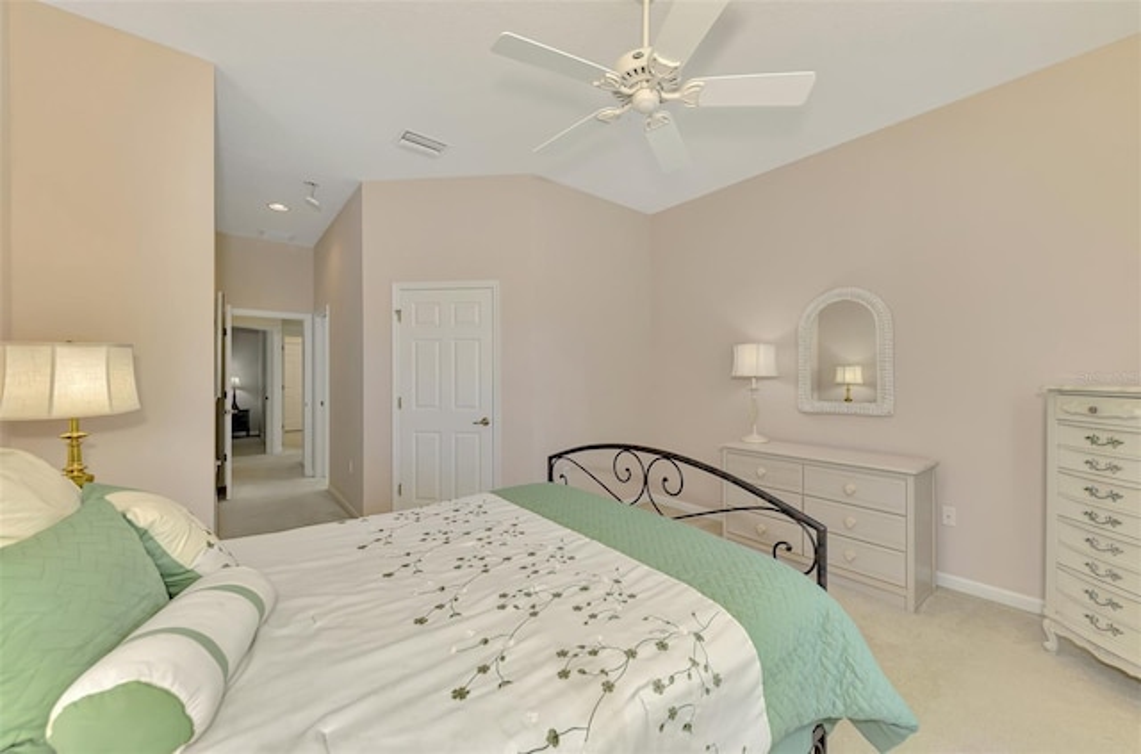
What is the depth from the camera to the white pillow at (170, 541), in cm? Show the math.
Edge pixels: (94, 483), (184, 590)
True size across the view ≈ 37.4 cm
Size in the image = sqrt((184 - 94)^2 + (590 - 483)^2) = 140 px
Focal length ≈ 480 px
Depth = focal length * true size / size in the image = 480 * 37.4 / 140 = 128.2 cm
